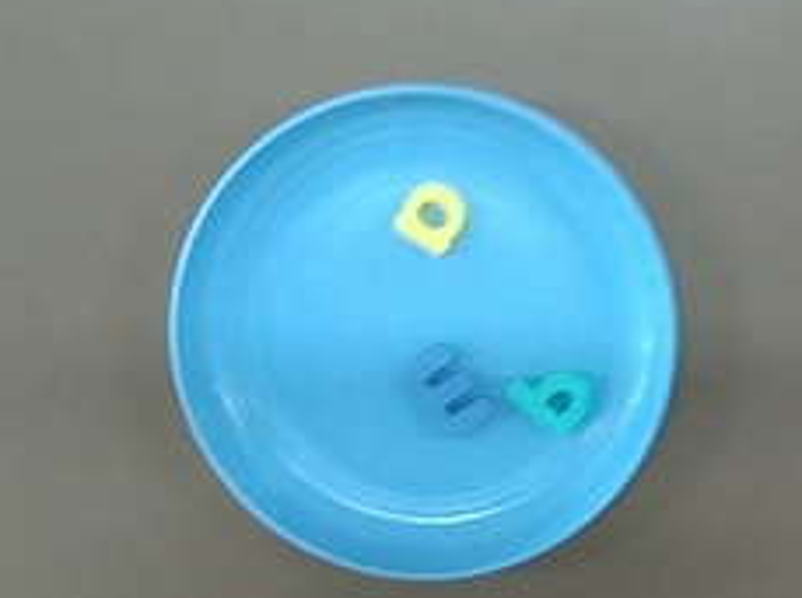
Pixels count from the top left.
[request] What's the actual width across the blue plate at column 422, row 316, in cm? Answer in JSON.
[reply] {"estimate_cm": 19.7}
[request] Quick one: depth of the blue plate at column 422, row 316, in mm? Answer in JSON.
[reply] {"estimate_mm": 547}
